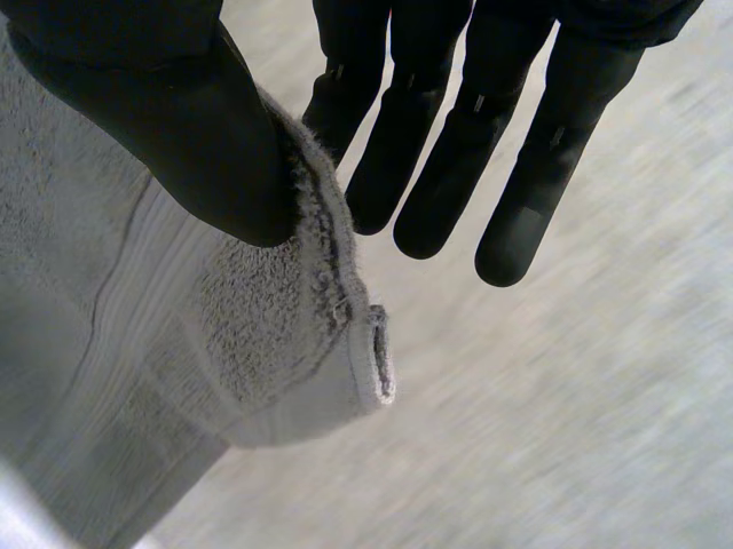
### Estimate the real-world distance between the point at (526, 470) and the point at (462, 308). Reply in plain English.
I'd say 19 cm.

### So how far is the point at (503, 333) from the point at (706, 39)? Reply in plain English.
Straight line: 31 cm.

### Depth to the point at (462, 308), please. Reply in plain English.
Depth: 44 cm.

### Less than 30 cm from the camera: is that where the point at (706, 39) is? Answer yes or no.
no

### Please determine how far apart the point at (448, 340) and the point at (591, 267) are. Reply in plain English.
16 cm

### What's the z-distance of the point at (526, 470) from the camera? Reply in plain English.
Its depth is about 48 cm.

### what depth is the point at (448, 340) at
Reply in plain English.
Close to 45 cm.

